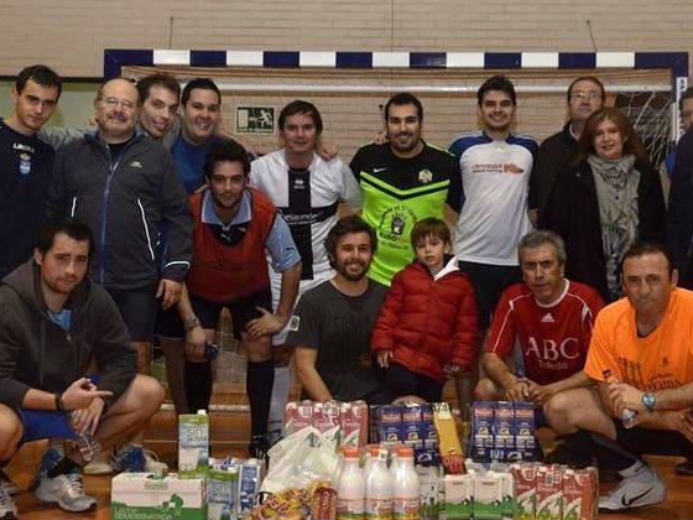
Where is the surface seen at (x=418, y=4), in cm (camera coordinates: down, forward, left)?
(-241, 920, -68)

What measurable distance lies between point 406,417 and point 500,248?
154 cm

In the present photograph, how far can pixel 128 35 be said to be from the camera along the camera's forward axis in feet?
30.6

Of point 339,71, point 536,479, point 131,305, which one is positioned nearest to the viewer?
point 536,479

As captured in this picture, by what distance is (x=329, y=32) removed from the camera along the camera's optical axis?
9.26 m

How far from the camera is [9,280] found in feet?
15.4

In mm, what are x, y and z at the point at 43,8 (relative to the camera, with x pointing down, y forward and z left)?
(-2387, 9350, 2865)

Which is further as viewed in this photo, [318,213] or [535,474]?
[318,213]

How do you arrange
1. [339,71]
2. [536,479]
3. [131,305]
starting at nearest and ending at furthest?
1. [536,479]
2. [131,305]
3. [339,71]

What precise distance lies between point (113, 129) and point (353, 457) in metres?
2.31

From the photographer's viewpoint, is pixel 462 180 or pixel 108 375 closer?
pixel 108 375

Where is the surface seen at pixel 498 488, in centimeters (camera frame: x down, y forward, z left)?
(103, 439, -68)

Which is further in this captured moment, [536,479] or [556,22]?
[556,22]

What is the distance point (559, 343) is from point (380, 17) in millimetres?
4799

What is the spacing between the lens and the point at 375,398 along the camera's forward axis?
5.61m

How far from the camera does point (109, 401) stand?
16.1 feet

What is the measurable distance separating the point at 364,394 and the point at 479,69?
3201mm

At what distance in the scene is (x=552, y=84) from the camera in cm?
752

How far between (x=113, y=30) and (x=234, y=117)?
82.1 inches

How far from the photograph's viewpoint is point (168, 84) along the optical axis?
5962 millimetres

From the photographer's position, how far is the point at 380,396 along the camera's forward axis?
18.4 ft

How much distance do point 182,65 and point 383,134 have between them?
198cm

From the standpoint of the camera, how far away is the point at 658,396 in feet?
14.7
